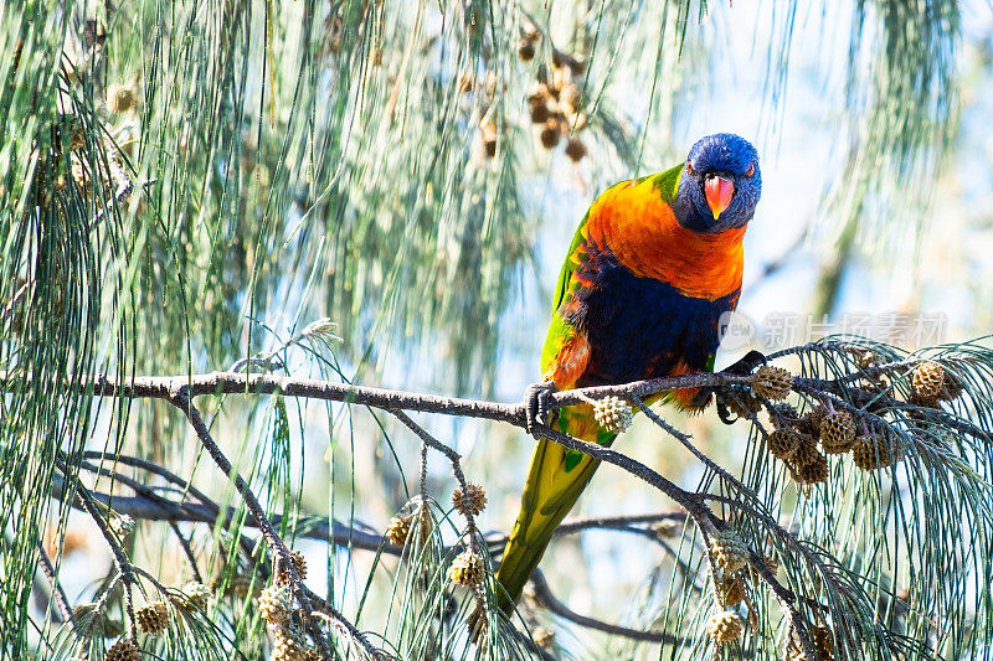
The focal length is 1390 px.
- Depth reading at the rainbow lorikeet?
(A) 13 inches
(B) 25 inches
- (B) 25 inches
- Is the breadth of the rainbow lorikeet smaller than 1.6 inches?
(A) Yes
(B) No
- (B) No
